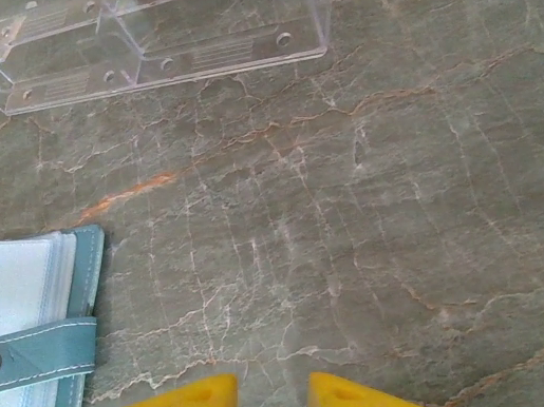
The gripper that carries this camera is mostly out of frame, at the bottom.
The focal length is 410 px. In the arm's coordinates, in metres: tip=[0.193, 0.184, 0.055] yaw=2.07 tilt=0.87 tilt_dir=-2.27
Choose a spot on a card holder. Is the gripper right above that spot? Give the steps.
Card holder: pixel (6, 389)
Spot straight below the gripper: (328, 390)
Gap right in the picture ≈ -0.119 m
Gap up in the picture ≈ -0.001 m
Picture right, in the arm's axes = (cos(yaw), sin(yaw)) = (cos(2.07), sin(2.07)) = (-0.479, 0.878)
Picture up, in the arm's axes = (-sin(yaw), cos(yaw)) = (-0.878, -0.479)
Move = gap right · picture right + gap up · picture up = -0.119 · (-0.479, 0.878) + (-0.001) · (-0.878, -0.479) = (0.058, -0.104) m
New position = tip + move = (0.193, 0.184) + (0.058, -0.104) = (0.251, 0.080) m
Distance to move = √(0.058² + (-0.104)²) = 0.119 m
Lined up (within 0.02 m)? 0.119 ≥ 0.02, so no
